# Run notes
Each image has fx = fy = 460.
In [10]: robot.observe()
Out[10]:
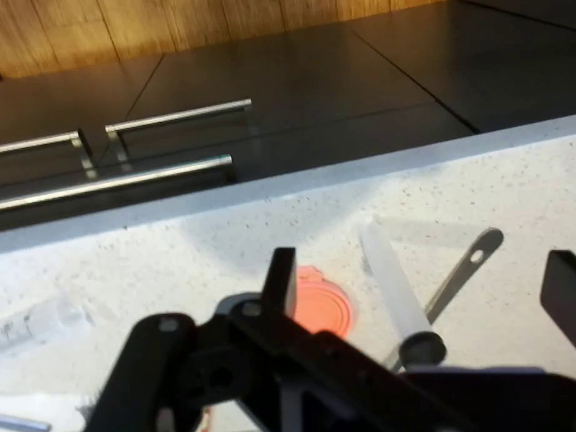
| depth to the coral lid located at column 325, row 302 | 42.9 centimeters |
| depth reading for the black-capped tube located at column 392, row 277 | 31.9 centimeters |
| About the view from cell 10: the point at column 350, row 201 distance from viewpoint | 37.9 centimeters |
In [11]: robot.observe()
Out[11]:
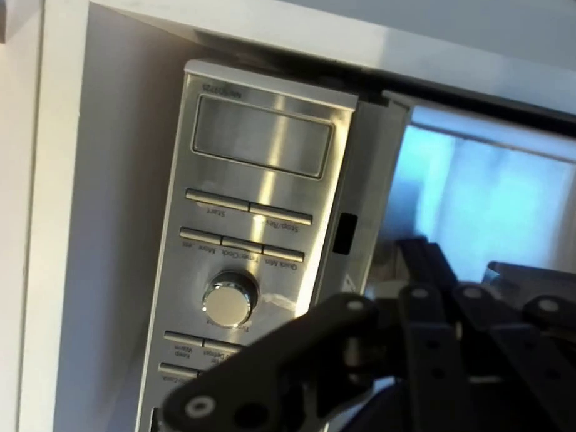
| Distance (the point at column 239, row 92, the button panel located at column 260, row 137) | 2.4 centimeters |
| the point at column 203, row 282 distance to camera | 25.1 centimeters |
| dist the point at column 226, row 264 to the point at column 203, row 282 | 1.6 centimeters |
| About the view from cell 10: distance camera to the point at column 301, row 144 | 46.0 centimeters |
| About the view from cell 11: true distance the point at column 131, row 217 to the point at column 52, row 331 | 8.2 centimeters |
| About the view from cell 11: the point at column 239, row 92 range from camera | 22.7 centimeters |
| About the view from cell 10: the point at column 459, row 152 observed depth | 37.5 centimeters |
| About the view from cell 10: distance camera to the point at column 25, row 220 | 40.9 centimeters |
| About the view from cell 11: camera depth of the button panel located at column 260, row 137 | 23.2 centimeters |
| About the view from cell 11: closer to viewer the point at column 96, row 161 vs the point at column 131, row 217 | the point at column 96, row 161 |
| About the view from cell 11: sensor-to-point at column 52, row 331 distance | 24.6 centimeters |
